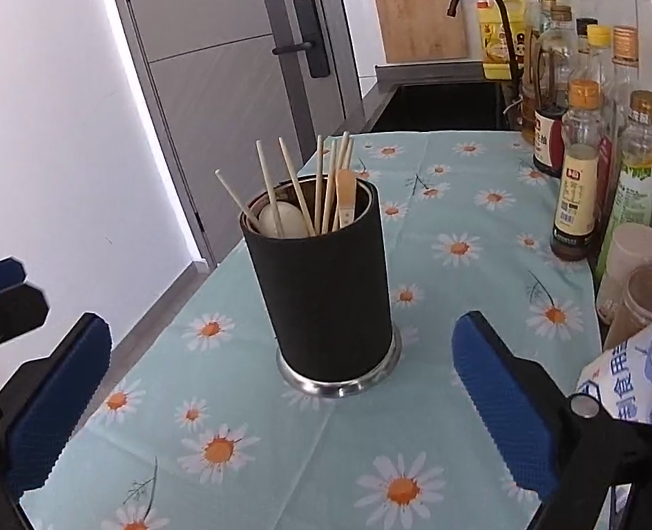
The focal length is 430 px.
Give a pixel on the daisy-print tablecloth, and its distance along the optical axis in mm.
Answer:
(457, 296), 438 mm

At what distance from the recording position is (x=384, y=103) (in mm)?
1025

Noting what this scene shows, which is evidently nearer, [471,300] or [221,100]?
[471,300]

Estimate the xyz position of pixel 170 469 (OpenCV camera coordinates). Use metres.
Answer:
(-0.127, 0.181, 0.319)

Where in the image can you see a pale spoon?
(288, 218)

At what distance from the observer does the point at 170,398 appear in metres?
0.386

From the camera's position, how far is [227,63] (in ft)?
4.530

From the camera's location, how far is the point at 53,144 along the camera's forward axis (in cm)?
126.8

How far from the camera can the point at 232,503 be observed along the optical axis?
0.290 metres

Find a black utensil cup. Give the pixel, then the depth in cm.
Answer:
[324,282], 29.8 cm

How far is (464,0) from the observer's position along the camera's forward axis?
984 mm

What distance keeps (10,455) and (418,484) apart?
0.945 feet

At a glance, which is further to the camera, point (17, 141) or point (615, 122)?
point (17, 141)

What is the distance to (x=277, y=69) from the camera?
1.342 meters

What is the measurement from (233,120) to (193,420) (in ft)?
4.517

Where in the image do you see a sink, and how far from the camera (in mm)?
(443, 102), 1125 mm

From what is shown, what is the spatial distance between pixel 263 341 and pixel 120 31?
1.600m

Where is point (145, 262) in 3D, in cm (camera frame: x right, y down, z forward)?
(-80.2, 0.6, 178.1)

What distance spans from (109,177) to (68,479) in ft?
4.901

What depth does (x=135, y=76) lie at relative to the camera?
1.515 meters

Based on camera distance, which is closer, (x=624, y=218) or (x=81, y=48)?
(x=624, y=218)
